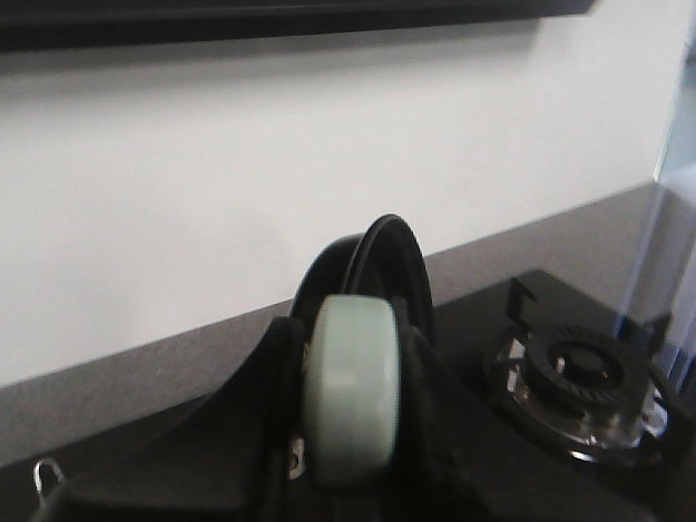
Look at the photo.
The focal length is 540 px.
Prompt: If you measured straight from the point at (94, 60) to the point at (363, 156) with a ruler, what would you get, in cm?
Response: 29.3 cm

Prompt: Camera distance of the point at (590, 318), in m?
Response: 0.648 m

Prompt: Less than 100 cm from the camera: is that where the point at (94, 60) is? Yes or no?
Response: yes

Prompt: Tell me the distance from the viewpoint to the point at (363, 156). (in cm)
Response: 61.8 cm

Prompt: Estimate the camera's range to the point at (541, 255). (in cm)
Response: 78.7 cm

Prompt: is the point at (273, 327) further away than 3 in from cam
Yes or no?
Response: yes

